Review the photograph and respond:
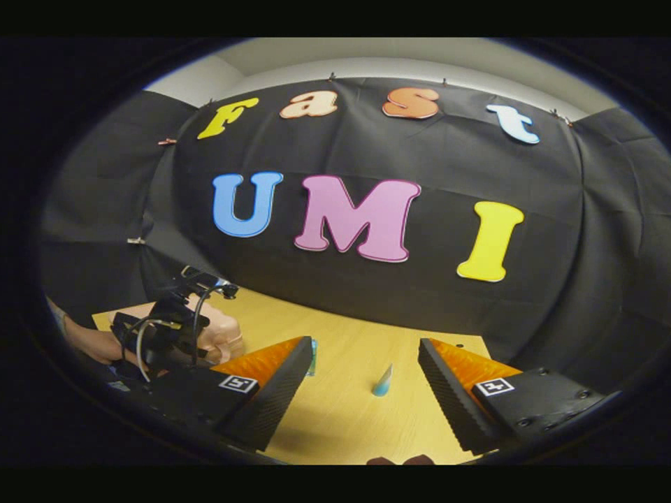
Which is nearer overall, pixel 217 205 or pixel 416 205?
pixel 416 205

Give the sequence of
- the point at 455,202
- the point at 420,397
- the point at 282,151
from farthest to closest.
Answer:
the point at 282,151
the point at 455,202
the point at 420,397

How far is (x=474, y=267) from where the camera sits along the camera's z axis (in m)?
0.550

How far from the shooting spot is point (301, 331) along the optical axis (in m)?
0.647

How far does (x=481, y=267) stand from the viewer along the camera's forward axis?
0.541 meters

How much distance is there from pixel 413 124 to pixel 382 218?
1.312 feet

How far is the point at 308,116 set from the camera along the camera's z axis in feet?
2.100

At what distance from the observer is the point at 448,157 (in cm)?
52.2

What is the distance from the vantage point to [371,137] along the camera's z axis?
0.589 m

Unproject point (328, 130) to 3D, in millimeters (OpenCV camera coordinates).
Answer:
(-44, -494, 629)

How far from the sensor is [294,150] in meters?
0.676

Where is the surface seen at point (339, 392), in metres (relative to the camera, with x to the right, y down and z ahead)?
(-0.006, 0.347, 0.361)

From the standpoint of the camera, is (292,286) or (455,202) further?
(292,286)

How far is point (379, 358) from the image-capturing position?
0.516 m

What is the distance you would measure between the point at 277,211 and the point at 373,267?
407mm

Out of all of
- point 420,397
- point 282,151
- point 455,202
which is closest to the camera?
point 420,397

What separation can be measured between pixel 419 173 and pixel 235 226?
0.708 metres

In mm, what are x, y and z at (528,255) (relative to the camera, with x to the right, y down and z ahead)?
(628, -5, 469)

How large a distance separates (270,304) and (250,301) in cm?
10.0

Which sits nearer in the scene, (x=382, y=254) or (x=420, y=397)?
(x=420, y=397)

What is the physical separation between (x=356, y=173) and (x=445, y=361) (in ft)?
2.092

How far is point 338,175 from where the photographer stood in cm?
64.3

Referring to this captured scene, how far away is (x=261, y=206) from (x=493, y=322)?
98.3cm
